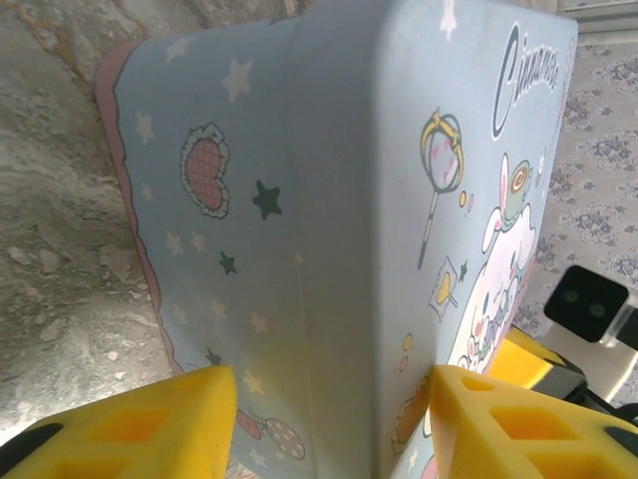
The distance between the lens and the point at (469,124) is 7.1 cm.
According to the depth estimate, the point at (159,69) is 7.0 cm from the camera.
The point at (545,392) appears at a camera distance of 20.2 cm.
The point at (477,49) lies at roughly 6.6 cm from the camera.
